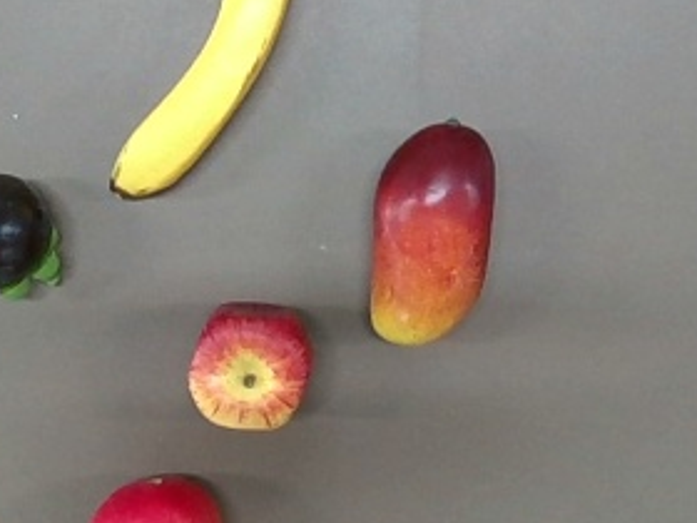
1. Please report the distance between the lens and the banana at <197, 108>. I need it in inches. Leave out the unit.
19.9
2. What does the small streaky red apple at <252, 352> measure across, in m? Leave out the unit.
0.061
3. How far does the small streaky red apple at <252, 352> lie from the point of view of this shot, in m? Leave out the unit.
0.496
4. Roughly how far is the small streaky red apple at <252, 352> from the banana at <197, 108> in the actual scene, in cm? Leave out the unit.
13.0
